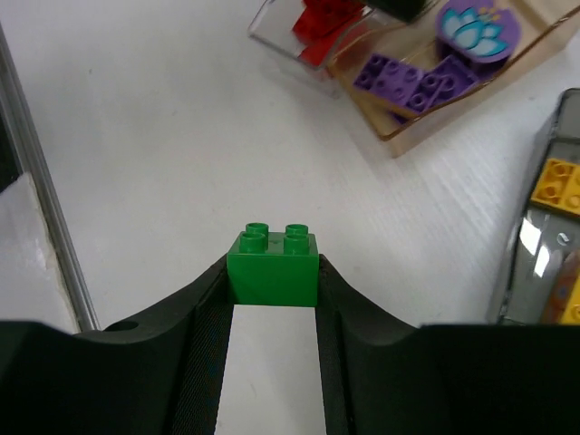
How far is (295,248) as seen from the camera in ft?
0.42

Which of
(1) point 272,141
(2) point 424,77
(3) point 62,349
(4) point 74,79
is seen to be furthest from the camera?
(4) point 74,79

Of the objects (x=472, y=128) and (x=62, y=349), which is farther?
(x=472, y=128)

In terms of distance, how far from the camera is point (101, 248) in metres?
0.42

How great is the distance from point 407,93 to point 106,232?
361 mm

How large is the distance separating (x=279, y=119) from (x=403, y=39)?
0.13 m

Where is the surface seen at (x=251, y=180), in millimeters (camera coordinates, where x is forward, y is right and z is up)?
(355, -39, 42)

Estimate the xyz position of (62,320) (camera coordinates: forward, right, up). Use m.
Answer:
(0.428, -0.277, -0.119)

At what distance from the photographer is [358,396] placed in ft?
0.20

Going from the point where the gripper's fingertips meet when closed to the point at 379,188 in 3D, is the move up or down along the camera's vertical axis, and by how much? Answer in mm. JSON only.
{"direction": "up", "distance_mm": 47}

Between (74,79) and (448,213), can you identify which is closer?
(448,213)

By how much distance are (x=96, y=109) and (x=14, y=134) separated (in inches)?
6.33

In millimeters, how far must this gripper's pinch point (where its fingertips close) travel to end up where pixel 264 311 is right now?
200

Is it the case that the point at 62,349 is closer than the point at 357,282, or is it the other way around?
the point at 62,349

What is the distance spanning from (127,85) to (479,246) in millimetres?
424

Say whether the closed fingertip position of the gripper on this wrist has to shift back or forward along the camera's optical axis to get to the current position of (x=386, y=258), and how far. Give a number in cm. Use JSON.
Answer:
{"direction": "forward", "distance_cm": 15.2}

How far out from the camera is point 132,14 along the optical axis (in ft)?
1.44

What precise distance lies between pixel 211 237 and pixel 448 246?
0.733 feet

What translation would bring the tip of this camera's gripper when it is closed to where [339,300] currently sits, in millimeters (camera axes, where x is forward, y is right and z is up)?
(-54, 20, -4)

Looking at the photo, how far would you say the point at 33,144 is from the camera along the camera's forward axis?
19.13 inches

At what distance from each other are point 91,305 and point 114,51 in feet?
1.04

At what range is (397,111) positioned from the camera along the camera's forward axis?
26.8 cm

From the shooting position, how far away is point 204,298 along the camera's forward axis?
9.6cm

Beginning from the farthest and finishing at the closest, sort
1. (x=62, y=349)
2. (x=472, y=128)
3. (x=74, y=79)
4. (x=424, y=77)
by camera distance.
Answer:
(x=74, y=79), (x=472, y=128), (x=424, y=77), (x=62, y=349)

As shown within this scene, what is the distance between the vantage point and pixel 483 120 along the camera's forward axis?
28.3cm

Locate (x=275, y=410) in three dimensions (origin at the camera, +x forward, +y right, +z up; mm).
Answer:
(324, -13, -173)

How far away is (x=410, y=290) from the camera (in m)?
0.29
